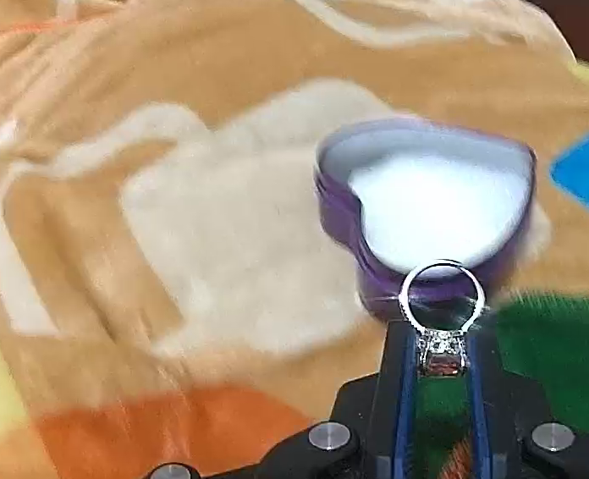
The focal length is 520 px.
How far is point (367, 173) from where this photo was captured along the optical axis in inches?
9.15

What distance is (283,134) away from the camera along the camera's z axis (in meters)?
0.286

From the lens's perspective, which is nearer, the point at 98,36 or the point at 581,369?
the point at 581,369

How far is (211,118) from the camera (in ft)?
0.948

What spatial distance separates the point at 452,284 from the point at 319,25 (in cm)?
22.5

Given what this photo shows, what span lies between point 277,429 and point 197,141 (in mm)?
165

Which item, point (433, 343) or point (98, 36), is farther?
point (98, 36)

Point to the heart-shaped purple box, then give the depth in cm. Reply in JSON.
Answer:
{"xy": [426, 200], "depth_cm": 22.3}

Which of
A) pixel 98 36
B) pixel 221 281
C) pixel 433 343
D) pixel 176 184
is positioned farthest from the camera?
pixel 98 36

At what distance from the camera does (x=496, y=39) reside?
1.144ft

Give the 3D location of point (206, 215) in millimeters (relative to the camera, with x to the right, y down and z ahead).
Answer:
(-44, -11, 254)

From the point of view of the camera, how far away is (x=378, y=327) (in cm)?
20.6

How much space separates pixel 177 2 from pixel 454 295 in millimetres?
284

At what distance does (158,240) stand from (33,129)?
0.451 feet

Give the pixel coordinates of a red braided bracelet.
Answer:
(455, 476)

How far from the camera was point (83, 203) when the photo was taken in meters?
0.253

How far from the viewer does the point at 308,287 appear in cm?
22.3

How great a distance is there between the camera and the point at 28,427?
15.9 cm

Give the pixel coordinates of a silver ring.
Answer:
[443,307]

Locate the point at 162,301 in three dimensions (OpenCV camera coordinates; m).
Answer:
(-0.060, 0.027, 0.226)
